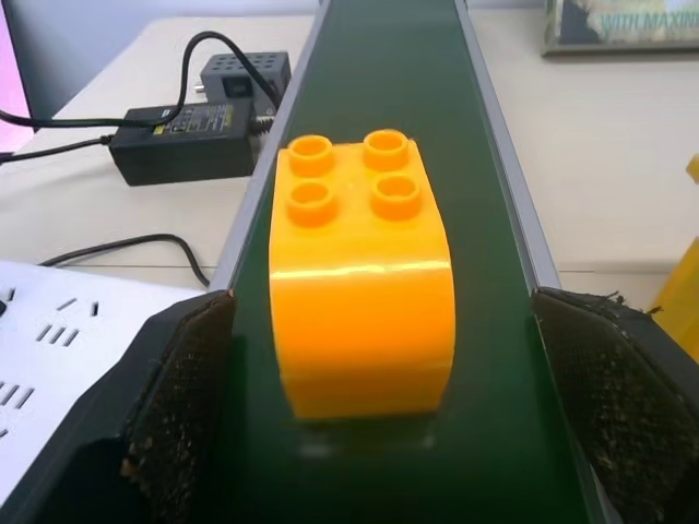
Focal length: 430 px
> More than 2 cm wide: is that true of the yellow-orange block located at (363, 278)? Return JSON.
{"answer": true}
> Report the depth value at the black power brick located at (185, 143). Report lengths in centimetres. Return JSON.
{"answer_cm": 25.9}
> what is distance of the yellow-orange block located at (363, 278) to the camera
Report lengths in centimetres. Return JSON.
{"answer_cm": 7.4}
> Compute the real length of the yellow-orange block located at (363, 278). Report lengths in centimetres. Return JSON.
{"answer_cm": 5.9}
